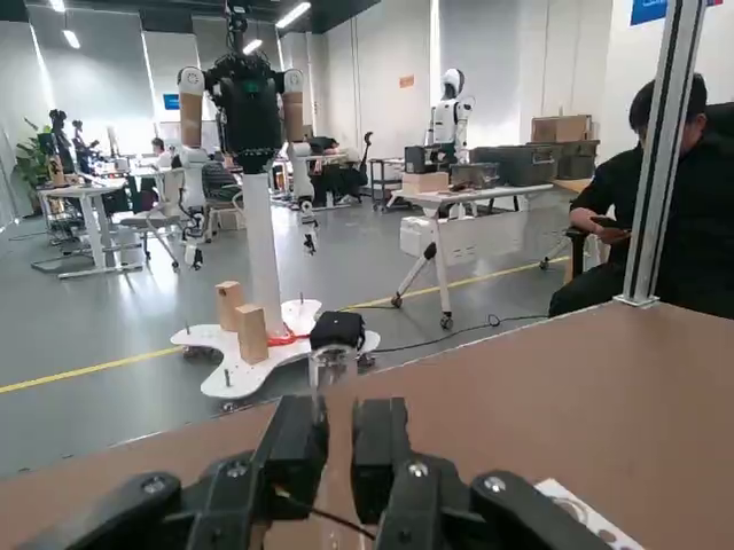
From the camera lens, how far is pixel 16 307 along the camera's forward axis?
3.144 m

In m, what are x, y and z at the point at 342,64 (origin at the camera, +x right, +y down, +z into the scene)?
(-0.433, -3.301, 6.771)

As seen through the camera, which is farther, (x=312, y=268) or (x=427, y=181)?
(x=312, y=268)

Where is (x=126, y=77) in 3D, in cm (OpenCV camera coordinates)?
(-324.0, -269.3, 584.0)

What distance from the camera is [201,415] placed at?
5.933ft

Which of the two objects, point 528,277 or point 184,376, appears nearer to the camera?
point 184,376

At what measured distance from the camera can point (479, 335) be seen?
95.13 inches

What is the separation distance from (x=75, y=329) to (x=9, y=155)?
4472mm

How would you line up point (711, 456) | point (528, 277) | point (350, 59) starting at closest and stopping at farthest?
point (711, 456) < point (528, 277) < point (350, 59)

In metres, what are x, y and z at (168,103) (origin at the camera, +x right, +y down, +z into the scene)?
(-2.811, -2.446, 6.111)

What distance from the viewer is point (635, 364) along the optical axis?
1.960ft

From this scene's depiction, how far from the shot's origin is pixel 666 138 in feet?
2.378

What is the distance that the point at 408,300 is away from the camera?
2.965m

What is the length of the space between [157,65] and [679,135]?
6.788m

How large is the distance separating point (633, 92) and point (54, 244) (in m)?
6.002

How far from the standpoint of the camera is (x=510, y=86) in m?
5.020

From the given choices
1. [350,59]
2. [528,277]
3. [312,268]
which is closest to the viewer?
[528,277]

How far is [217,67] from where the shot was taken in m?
1.773

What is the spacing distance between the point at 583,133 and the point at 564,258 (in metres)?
1.045

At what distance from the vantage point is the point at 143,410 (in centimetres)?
186.0

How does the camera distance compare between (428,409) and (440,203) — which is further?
(440,203)

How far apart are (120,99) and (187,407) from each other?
560.7cm

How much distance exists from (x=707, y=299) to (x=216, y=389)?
176.8cm
